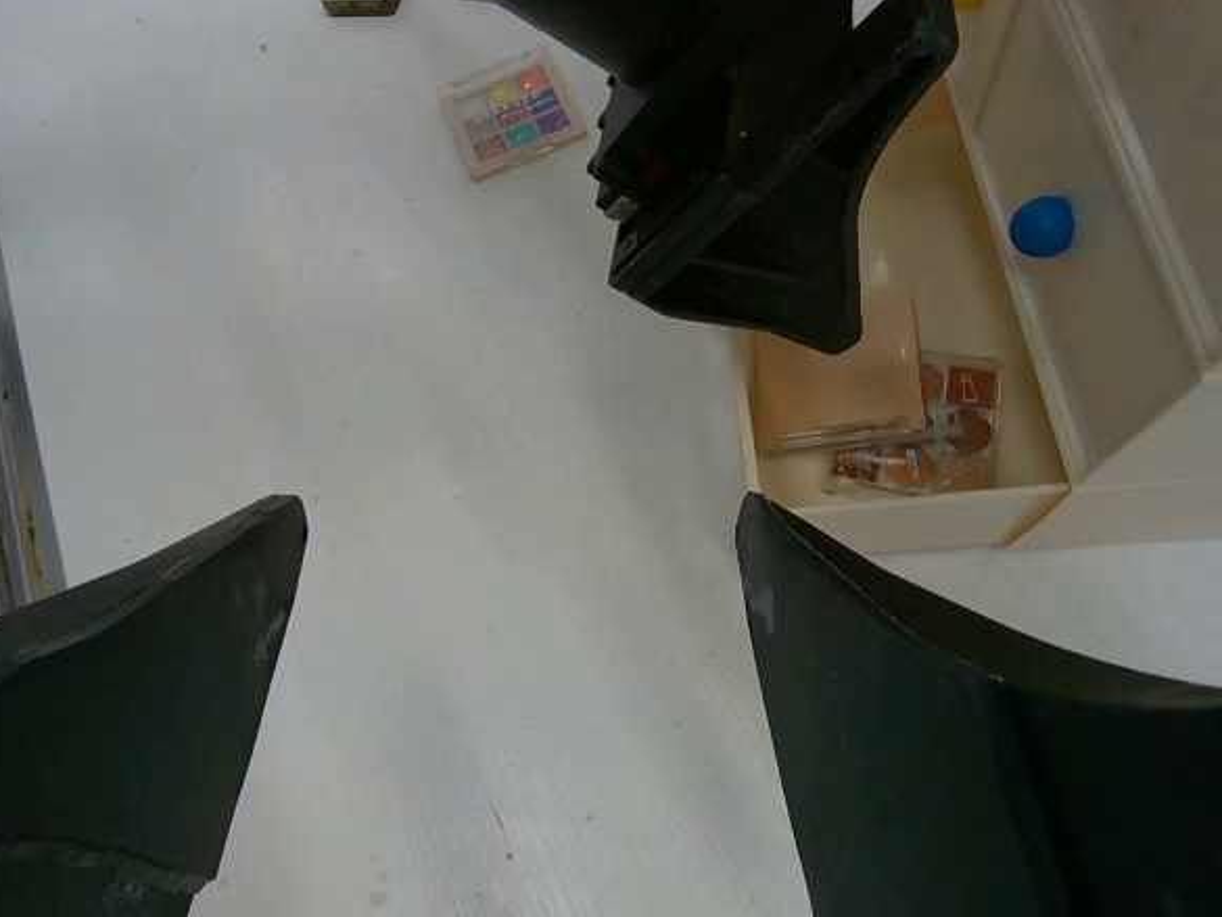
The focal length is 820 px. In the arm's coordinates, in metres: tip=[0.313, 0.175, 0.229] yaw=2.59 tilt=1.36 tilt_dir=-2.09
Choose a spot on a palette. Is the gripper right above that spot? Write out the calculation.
Palette: pixel (517, 113)
Where the gripper would land: (622, 697)
Offset right in the image ≈ -0.051 m
Offset up in the image ≈ 0.327 m
Image right, in the arm's axes = (cos(yaw), sin(yaw)) = (cos(2.59), sin(2.59)) = (-0.852, 0.524)
Image up, in the arm's axes = (-sin(yaw), cos(yaw)) = (-0.524, -0.852)
Move = offset right × image right + offset up × image up = -0.051 × (-0.852, 0.524) + 0.327 × (-0.524, -0.852) = (-0.128, -0.305) m
Target = tip + move = (0.313, 0.175) + (-0.128, -0.305) = (0.185, -0.130) m
Distance to move = √((-0.128)² + (-0.305)²) = 0.331 m
Lined up (within 0.02 m)? 0.331 ≥ 0.02, so no
